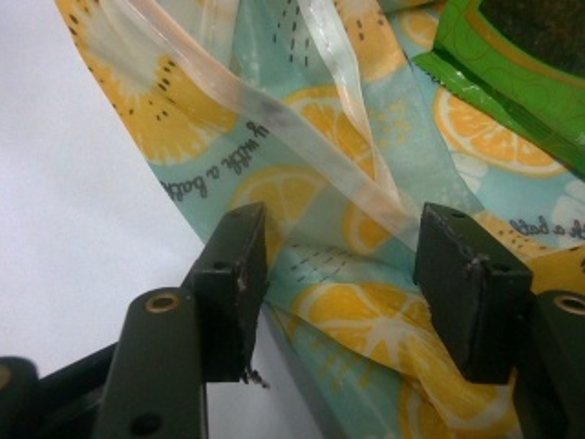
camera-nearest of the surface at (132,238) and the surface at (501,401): The surface at (501,401)
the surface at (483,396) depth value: 79 millimeters
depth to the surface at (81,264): 119 millimeters
